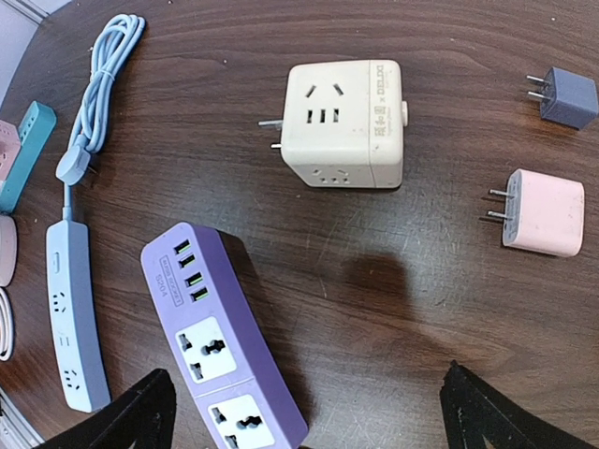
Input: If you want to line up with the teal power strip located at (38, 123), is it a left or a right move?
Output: The teal power strip located at (38, 123) lies to the gripper's left.
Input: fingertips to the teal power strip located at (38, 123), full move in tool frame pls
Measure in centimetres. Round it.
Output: The TCP reaches the teal power strip located at (38, 123) after a tool-frame translation of 35 centimetres left, 8 centimetres up and 26 centimetres forward.
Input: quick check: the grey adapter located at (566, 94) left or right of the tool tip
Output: The grey adapter located at (566, 94) is positioned to the gripper's right.
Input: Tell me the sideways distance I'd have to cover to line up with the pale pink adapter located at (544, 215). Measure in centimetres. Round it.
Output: The left/right gap between the gripper fingers and the pale pink adapter located at (544, 215) measures 12 centimetres right.
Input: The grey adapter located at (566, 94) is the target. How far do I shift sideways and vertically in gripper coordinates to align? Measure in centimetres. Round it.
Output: Aligning the claw with the grey adapter located at (566, 94) in the gripper's frame takes 16 centimetres right and 10 centimetres up.
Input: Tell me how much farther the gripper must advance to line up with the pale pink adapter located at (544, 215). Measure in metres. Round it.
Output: In the gripper's forward direction, the gap from the tips to the pale pink adapter located at (544, 215) measures 0.06 metres.
